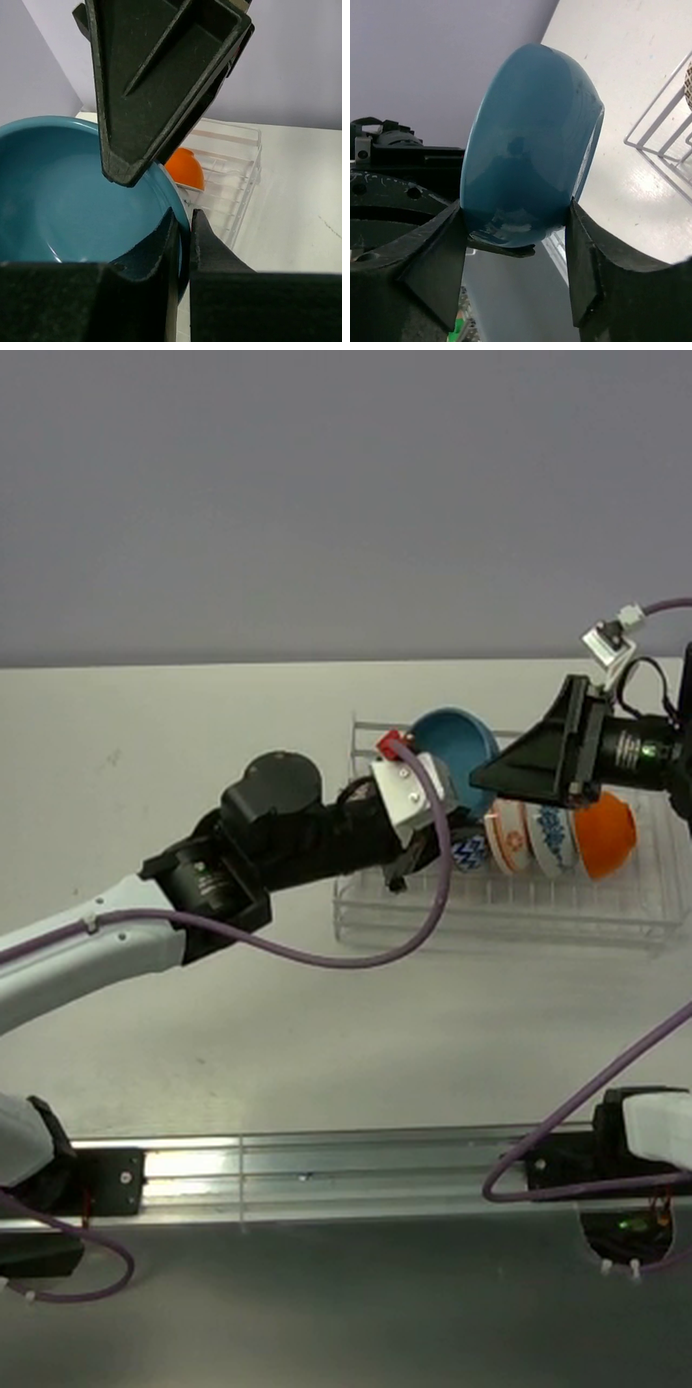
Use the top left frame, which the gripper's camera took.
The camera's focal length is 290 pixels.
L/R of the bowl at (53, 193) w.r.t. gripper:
Left.
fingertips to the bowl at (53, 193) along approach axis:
0.7 inches.
